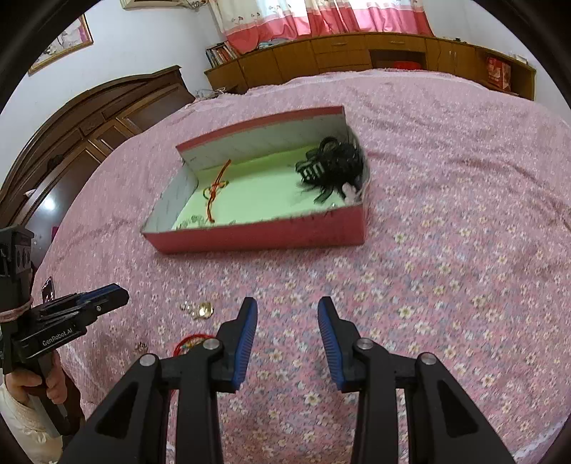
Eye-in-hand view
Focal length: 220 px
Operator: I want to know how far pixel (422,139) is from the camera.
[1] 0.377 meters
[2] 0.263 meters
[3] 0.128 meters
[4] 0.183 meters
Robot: [2]
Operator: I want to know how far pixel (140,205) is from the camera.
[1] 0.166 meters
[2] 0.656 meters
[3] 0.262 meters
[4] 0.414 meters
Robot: [4]
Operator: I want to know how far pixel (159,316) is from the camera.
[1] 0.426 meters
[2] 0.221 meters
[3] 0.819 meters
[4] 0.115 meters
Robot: [2]
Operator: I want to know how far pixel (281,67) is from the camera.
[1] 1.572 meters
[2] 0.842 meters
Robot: [1]
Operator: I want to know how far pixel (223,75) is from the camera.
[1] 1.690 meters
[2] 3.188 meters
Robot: [1]
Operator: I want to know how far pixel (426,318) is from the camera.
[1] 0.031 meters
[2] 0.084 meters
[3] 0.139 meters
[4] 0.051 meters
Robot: [3]
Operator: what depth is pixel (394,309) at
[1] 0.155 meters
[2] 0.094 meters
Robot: [1]
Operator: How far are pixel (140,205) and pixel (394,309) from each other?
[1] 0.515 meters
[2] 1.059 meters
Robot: [1]
